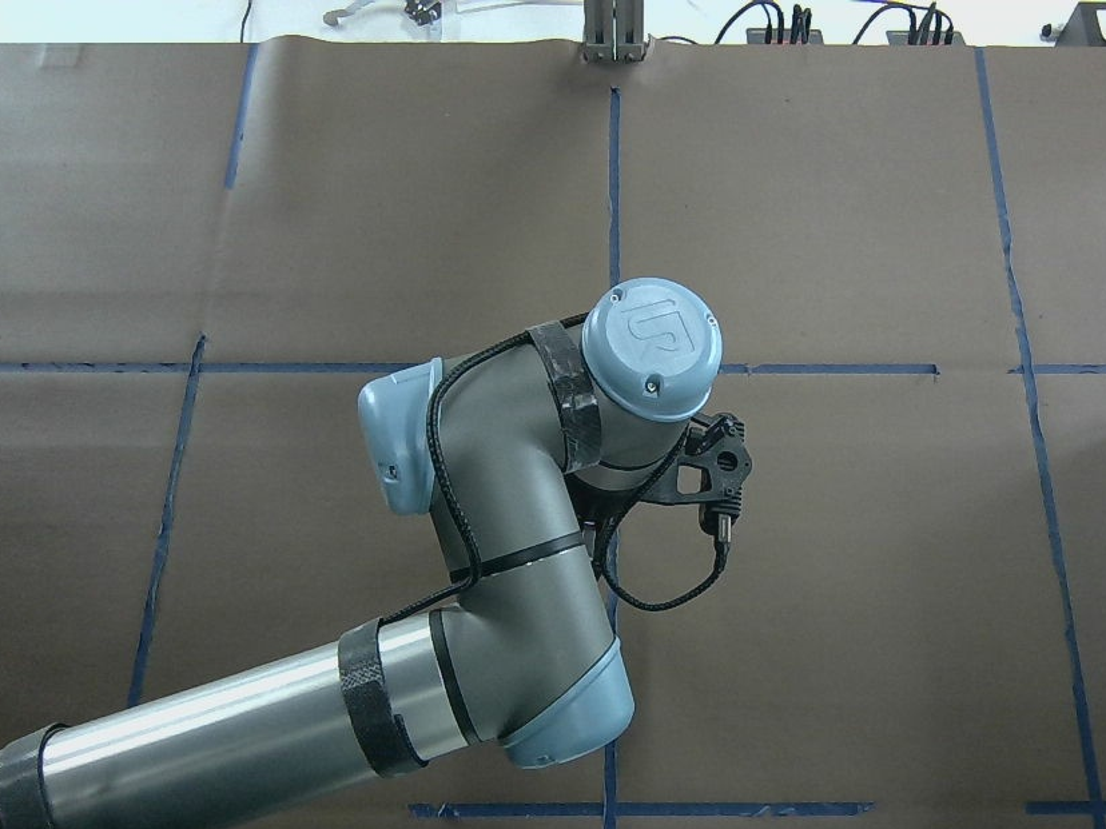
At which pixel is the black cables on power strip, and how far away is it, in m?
(938, 30), 1.129 m
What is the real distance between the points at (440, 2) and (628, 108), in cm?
36.0
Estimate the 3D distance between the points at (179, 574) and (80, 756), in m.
0.395
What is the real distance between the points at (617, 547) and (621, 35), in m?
0.561
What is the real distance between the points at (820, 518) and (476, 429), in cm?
45.1
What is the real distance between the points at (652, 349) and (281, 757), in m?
0.276
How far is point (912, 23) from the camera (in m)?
1.128
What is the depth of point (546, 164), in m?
0.981
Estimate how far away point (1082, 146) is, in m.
0.995
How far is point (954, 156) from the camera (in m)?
0.989
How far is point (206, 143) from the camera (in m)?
0.984
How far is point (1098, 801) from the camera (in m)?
0.762
